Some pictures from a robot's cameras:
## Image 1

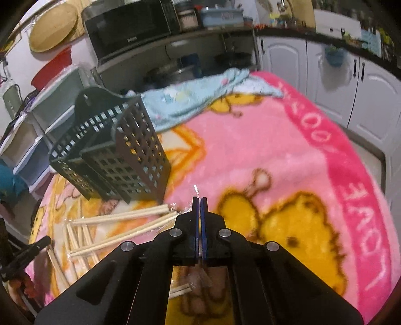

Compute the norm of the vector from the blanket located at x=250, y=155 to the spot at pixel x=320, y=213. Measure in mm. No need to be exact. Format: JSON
{"value_mm": 125}

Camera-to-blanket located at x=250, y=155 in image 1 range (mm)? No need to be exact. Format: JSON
{"value_mm": 210}

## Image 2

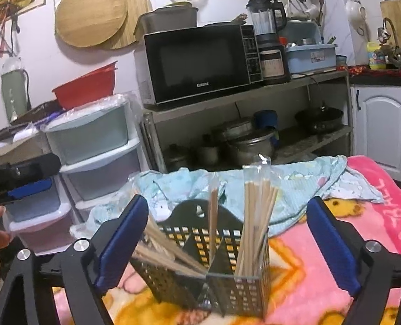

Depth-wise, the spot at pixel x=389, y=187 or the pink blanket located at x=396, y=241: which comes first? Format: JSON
{"value": "pink blanket located at x=396, y=241"}

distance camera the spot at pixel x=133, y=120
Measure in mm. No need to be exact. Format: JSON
{"value_mm": 824}

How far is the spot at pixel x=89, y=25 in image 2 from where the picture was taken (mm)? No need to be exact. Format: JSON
{"value_mm": 847}

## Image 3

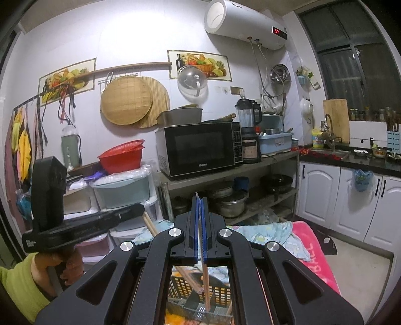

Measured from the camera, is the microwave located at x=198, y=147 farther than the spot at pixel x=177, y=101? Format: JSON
{"value": false}

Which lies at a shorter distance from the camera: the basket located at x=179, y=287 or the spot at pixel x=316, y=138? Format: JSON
{"value": "basket located at x=179, y=287"}

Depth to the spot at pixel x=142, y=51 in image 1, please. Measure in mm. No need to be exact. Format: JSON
{"value_mm": 546}

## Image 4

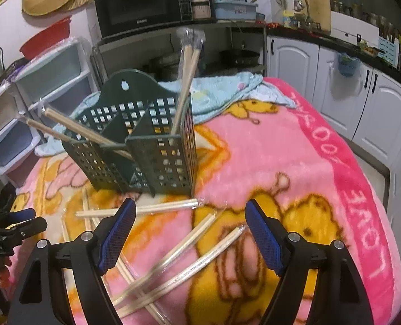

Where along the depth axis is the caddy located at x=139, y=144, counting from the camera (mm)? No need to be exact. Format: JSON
{"value_mm": 174}

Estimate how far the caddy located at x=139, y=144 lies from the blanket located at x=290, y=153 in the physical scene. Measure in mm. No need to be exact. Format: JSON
{"value_mm": 244}

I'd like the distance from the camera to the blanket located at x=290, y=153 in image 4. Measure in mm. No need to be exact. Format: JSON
{"value_mm": 273}

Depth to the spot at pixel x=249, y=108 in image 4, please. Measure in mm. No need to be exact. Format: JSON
{"value_mm": 390}

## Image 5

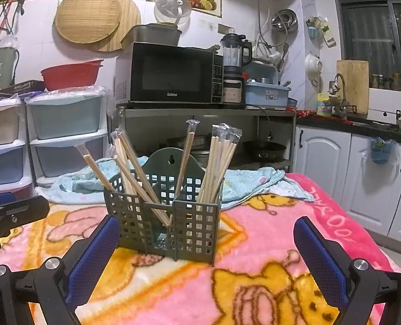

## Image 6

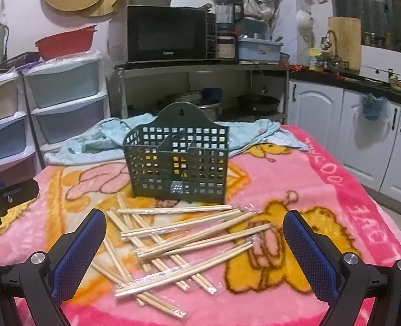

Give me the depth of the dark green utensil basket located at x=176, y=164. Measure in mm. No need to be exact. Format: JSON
{"value_mm": 371}

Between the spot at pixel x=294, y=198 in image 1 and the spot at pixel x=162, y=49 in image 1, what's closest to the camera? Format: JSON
{"value": "spot at pixel x=294, y=198 in image 1"}

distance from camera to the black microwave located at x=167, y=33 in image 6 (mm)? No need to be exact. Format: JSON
{"value_mm": 817}

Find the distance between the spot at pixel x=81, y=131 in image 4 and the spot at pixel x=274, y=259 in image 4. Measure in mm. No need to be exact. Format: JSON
{"value_mm": 207}

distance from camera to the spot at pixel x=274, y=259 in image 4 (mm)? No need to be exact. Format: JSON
{"value_mm": 68}

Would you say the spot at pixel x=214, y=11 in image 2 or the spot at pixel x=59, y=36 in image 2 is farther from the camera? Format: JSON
{"value": "spot at pixel x=214, y=11 in image 2"}

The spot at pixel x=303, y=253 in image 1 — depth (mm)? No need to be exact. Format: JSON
{"value_mm": 109}

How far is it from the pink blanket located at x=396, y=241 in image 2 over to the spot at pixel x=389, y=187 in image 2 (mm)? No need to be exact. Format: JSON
{"value_mm": 181}

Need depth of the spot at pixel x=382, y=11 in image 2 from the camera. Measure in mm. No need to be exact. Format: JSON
{"value_mm": 980}

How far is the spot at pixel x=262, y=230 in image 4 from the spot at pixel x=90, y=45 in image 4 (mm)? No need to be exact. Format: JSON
{"value_mm": 838}

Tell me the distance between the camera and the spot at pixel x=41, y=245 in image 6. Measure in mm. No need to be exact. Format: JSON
{"value_mm": 264}

